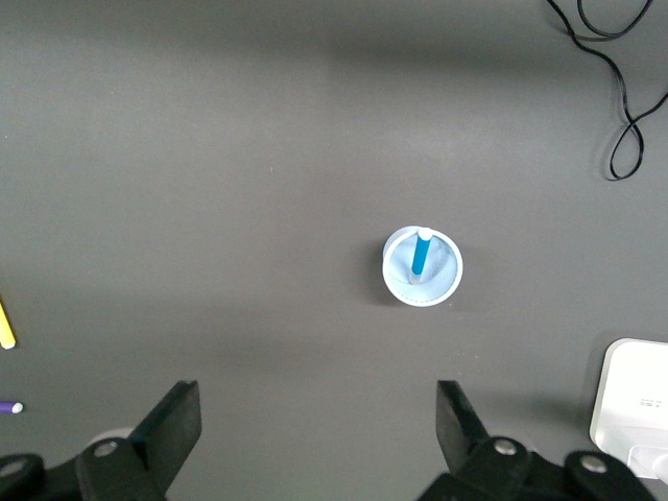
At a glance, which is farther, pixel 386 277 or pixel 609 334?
pixel 609 334

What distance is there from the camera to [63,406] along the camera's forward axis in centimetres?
61.8

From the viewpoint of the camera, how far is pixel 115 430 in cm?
62.0

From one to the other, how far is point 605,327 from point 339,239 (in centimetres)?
39.4

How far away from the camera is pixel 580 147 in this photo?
53.0cm

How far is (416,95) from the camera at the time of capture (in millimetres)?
530

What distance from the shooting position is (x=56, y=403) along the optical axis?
0.617 m

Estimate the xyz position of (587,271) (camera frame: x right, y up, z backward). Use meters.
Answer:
(0.345, -0.027, -0.553)

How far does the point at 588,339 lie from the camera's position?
1.859 ft

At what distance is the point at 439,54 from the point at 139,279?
0.518 meters

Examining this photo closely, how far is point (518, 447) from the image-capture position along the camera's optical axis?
0.339 ft

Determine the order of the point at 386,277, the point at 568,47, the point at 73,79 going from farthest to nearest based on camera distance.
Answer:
the point at 73,79, the point at 568,47, the point at 386,277

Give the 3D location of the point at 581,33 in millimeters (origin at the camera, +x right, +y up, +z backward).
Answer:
(312, 278, -509)

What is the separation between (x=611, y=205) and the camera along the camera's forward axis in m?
0.538

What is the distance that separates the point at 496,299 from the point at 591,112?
0.901 feet

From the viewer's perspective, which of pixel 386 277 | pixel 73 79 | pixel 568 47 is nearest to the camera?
pixel 386 277

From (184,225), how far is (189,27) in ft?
0.867

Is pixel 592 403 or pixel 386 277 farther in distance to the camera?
pixel 592 403

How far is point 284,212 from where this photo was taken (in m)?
0.560

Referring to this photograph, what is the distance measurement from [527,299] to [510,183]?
0.535 ft

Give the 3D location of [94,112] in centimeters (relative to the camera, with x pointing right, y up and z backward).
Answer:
(-33.4, 19.3, -55.2)

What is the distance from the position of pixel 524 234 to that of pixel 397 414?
0.317 metres
